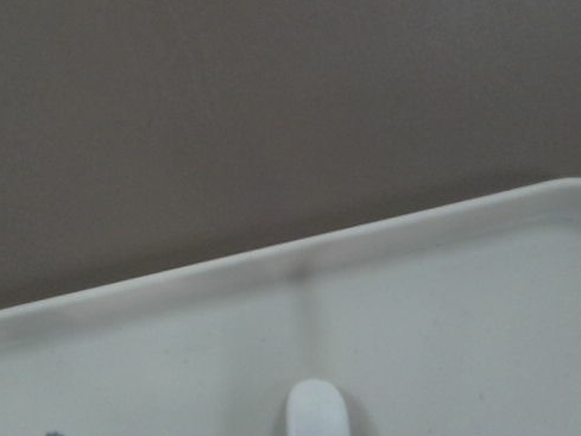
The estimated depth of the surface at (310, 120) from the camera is 0.179 m.
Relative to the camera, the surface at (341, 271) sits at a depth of 0.169 m.
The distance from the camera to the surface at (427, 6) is 0.188 m.
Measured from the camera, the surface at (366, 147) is 0.178 m away.
